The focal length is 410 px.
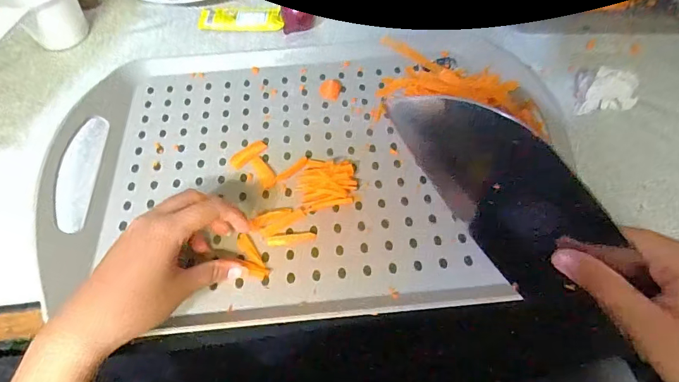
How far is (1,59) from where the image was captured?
0.479 metres

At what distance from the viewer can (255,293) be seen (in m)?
0.333

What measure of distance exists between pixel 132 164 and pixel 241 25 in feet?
0.728

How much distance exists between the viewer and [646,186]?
14.73 inches

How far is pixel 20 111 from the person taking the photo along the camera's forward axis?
0.445 meters

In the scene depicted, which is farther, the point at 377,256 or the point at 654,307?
the point at 377,256

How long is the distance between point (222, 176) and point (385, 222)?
6.32 inches

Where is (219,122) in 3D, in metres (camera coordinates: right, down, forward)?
(-0.125, -0.071, 0.430)

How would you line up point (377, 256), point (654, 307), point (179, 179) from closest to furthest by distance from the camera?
1. point (654, 307)
2. point (377, 256)
3. point (179, 179)

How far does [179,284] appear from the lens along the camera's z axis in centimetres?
29.5

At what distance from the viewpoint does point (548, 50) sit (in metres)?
0.463

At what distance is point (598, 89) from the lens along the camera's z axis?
40.7 cm

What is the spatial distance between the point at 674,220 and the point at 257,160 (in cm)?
37.2

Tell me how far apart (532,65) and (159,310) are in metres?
0.441

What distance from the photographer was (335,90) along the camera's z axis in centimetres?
44.5

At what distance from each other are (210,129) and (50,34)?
0.223 m

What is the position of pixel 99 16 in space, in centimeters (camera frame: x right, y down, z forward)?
(-30.4, -22.1, 52.5)

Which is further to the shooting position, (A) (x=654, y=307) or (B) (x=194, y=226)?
(B) (x=194, y=226)

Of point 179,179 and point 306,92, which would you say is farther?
point 306,92

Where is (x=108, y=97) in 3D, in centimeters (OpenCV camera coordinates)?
(-24.0, -9.7, 43.1)

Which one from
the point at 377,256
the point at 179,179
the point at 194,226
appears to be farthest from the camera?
the point at 179,179

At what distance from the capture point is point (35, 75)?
0.471m

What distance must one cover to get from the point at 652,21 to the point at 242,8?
47.2cm
